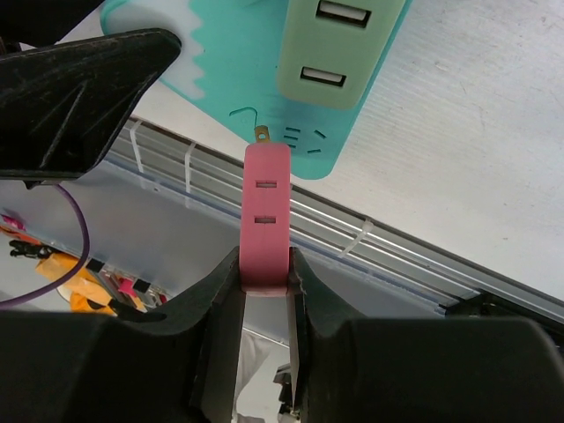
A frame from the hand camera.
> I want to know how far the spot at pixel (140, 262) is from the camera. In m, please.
0.641
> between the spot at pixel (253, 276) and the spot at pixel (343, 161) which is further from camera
spot at pixel (343, 161)
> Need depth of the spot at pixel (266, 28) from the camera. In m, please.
0.131
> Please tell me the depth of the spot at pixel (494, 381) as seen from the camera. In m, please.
0.030
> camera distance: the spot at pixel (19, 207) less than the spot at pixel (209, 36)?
no
